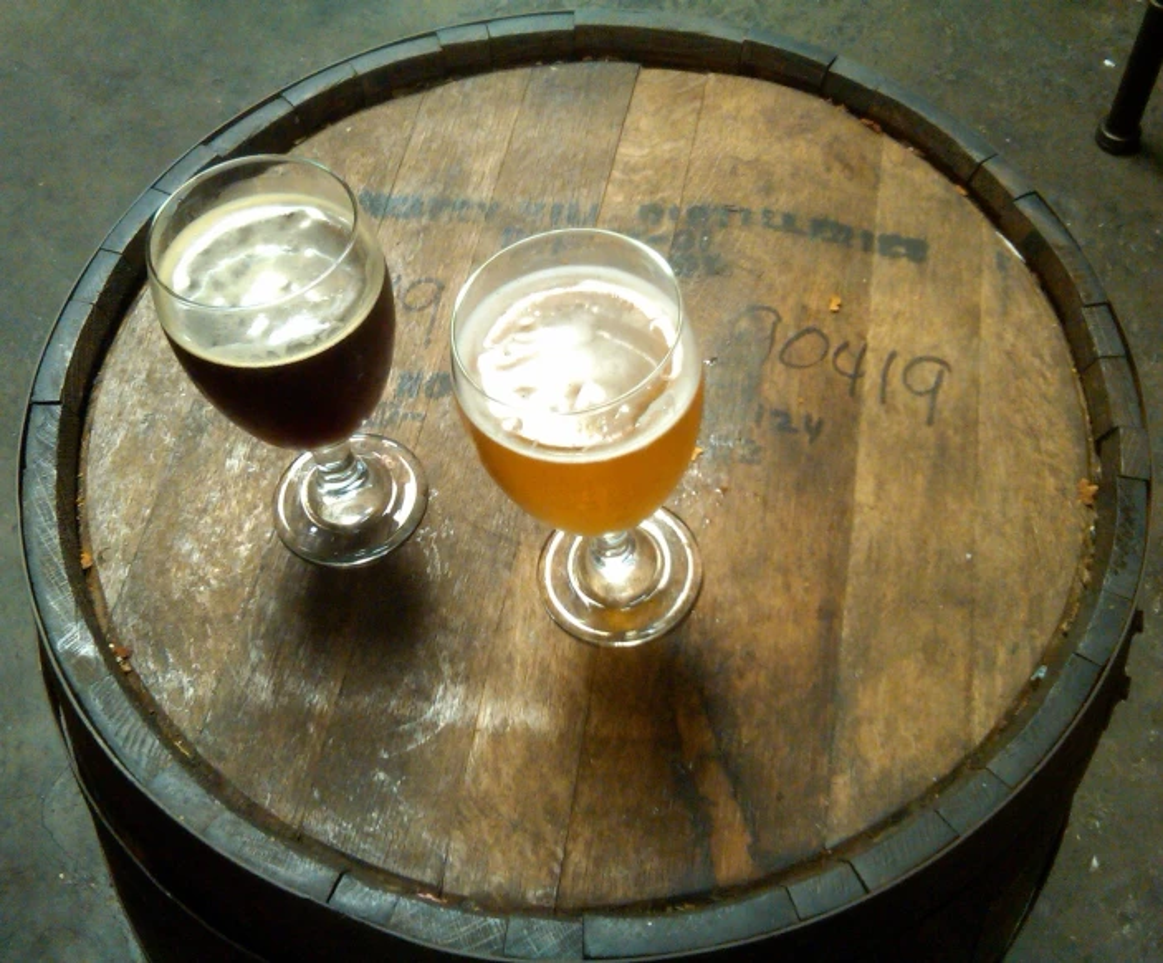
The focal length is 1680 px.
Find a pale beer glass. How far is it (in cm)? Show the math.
Location: (588, 421)
Opposite edges: (548, 235), (634, 642)
Span in pixels = √((634 − 548)² + (642 − 235)²) = 416 px
Real span ≈ 14.3 cm
Depth = focal length × real span / span in pixels = 1680 × 14.3 / 416 = 57.8 cm
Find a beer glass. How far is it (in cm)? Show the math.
Location: (290, 341)
Opposite edges: (224, 166), (373, 560)
Span in pixels = √((373 − 224)² + (560 − 166)²) = 421 px
Real span ≈ 15.4 cm
Depth = focal length × real span / span in pixels = 1680 × 15.4 / 421 = 61.5 cm
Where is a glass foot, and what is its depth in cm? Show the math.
Location: (622, 583)
Opposite edges: (541, 598), (702, 566)
Span in pixels = √((702 − 541)² + (598 − 566)²) = 164 px
Real span ≈ 6.3 cm
Depth = focal length × real span / span in pixels = 1680 × 6.3 / 164 = 64.5 cm
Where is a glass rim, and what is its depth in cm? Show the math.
Location: (543, 237)
Opposite edges: (452, 349), (682, 293)
Span in pixels = √((682 − 452)² + (349 − 293)²) = 237 px
Real span ≈ 7.8 cm
Depth = focal length × real span / span in pixels = 1680 × 7.8 / 237 = 55.3 cm
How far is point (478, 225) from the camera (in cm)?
73.6
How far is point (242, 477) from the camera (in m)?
0.676
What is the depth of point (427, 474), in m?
0.673
